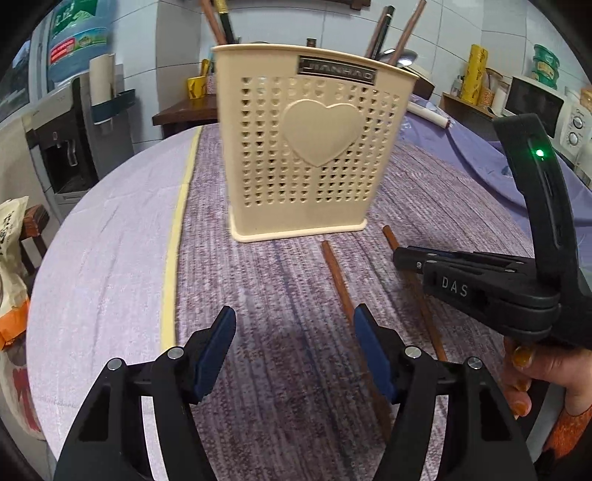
Along the camera's viewing axis, point (400, 97) is 122 mm out.
Of point (298, 305) and point (460, 96), the more remote from the camera is point (460, 96).
Point (438, 180) has a depth from the camera of 339 mm.
The distance from the camera to point (206, 273) is 167 mm.
The segment joining point (114, 269) and point (438, 180) has a length of 481 mm.
The camera sees point (114, 269) at a depth of 156 mm.
